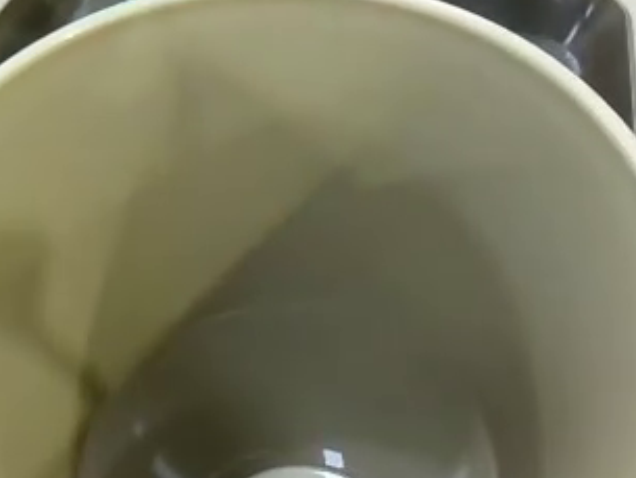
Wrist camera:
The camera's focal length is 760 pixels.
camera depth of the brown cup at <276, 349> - 155 mm.
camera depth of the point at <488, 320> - 131 mm.
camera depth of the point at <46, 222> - 115 mm.
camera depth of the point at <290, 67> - 120 mm.
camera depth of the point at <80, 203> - 120 mm.
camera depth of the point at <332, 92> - 121 mm.
